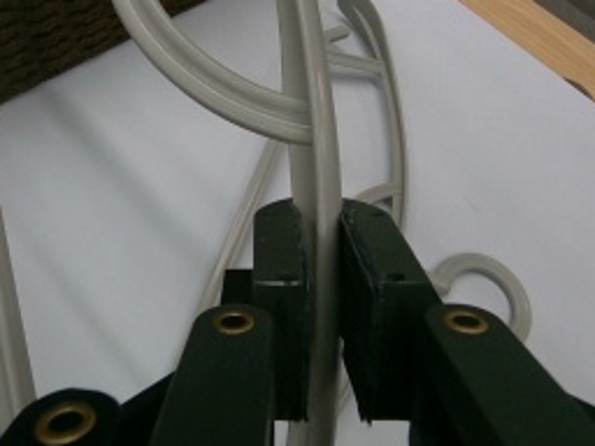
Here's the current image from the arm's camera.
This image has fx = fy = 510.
the point at (x=493, y=8) depth value (centimetres):
48.2
sensor-to-point at (x=184, y=170) distance (centimetres):
32.1
the point at (x=184, y=170) ↔ the point at (x=493, y=8) distance (centimetres):
34.9
the point at (x=540, y=1) distance from viewpoint (centimetres):
147.8
depth at the point at (x=24, y=182) (centimetres):
29.9
depth to the point at (x=591, y=261) (centimetres):
34.3
